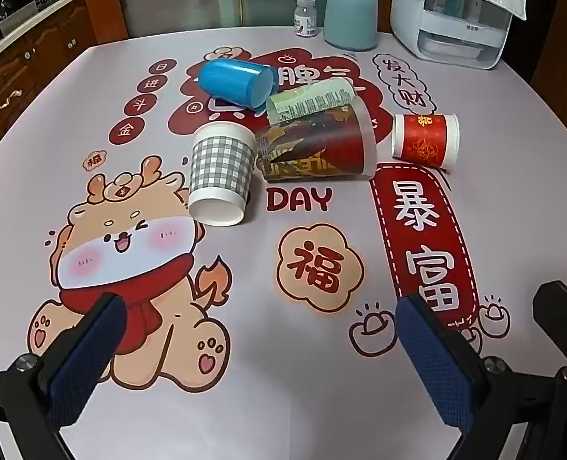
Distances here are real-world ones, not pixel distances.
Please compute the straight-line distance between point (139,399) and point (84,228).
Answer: 20.1 cm.
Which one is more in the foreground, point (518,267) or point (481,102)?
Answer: Point (518,267).
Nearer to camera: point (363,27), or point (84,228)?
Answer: Point (84,228).
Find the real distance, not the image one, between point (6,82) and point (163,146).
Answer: 134.4 cm.
